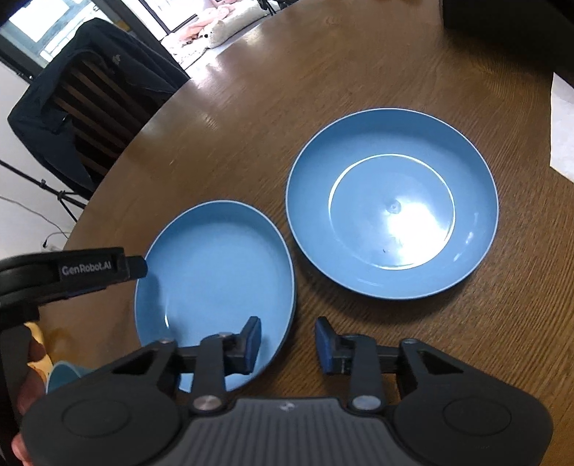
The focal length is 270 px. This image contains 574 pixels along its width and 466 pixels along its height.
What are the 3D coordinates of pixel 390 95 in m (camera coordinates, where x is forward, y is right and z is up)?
(0.220, 0.095, 0.131)

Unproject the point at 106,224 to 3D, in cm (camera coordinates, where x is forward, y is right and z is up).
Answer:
(29.7, -23.3, 1.7)

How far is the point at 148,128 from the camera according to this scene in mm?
344

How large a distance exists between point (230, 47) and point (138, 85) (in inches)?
23.25

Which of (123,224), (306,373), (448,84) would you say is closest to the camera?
(306,373)

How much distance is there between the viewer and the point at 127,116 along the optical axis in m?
0.78

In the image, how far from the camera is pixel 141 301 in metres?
0.17

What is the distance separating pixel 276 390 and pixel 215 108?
0.30 metres

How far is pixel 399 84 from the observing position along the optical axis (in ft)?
0.73

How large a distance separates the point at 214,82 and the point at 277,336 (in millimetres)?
334

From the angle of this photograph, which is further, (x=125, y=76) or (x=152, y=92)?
(x=152, y=92)

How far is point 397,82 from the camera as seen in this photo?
223mm

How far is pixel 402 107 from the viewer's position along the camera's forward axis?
0.21m

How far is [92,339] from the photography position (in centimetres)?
24.1

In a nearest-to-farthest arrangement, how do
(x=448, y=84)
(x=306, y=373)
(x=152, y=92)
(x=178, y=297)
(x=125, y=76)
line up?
(x=306, y=373)
(x=178, y=297)
(x=448, y=84)
(x=125, y=76)
(x=152, y=92)

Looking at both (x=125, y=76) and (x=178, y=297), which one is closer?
(x=178, y=297)

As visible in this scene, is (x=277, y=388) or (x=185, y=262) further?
(x=185, y=262)

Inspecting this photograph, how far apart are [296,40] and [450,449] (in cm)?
41.1

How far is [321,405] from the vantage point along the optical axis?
0.170ft

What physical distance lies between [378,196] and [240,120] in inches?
6.78

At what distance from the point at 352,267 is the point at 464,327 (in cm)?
8.4

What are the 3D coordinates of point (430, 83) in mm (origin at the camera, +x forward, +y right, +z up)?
(211, 139, 151)

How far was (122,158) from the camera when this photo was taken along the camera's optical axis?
342 millimetres
